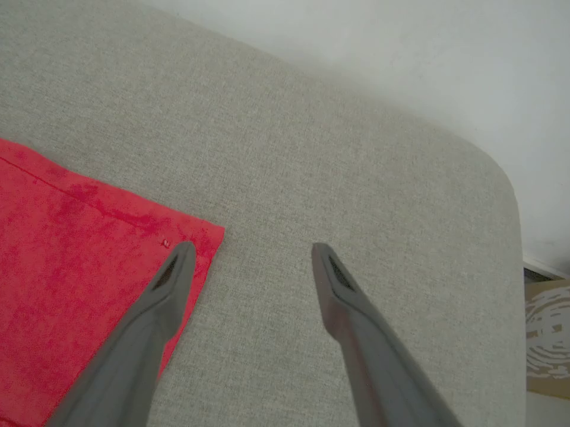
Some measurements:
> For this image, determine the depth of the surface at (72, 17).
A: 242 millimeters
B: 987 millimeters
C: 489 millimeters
A
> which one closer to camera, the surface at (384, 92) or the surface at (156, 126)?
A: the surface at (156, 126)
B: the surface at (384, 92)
A
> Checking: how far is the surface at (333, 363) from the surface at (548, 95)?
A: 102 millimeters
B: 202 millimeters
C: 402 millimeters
C
